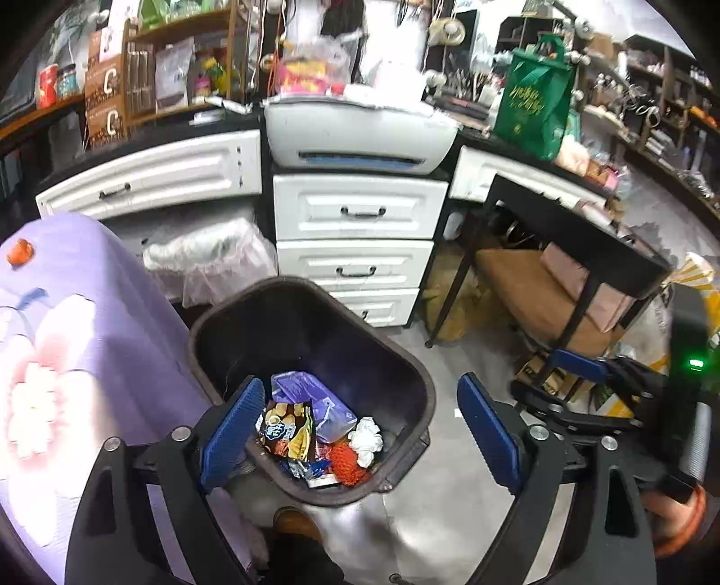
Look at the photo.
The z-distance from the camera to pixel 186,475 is 5.2cm.
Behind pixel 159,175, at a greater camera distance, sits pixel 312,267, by 27.8cm.
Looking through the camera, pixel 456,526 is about 57.3cm away.
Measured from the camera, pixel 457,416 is 83.3cm away.
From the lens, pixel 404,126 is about 47.6cm away.
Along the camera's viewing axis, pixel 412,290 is 88.0cm out.
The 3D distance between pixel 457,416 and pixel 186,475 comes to 93.0cm.
